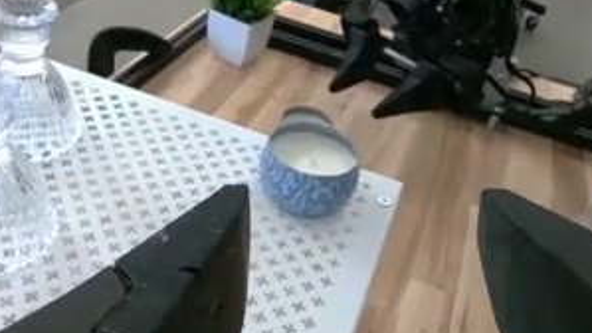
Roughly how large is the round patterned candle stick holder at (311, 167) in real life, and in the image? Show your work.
Real size ≈ 6.2 cm
Opposite edges: (273, 132), (343, 202)
Apparent size = √((343 − 273)² + (202 − 132)²) = 99 px
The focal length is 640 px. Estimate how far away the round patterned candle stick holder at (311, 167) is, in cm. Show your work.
Distance from the camera = focal length × real size ÷ apparent size = 640 × 6.2 ÷ 99 = 40.1 cm
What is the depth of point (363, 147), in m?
0.76
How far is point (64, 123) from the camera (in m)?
0.41
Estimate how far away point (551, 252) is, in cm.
8.1
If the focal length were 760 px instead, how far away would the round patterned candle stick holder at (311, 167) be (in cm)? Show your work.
Distance from the camera = focal length × real size ÷ apparent size = 760 × 6.2 ÷ 99 = 47.6 cm
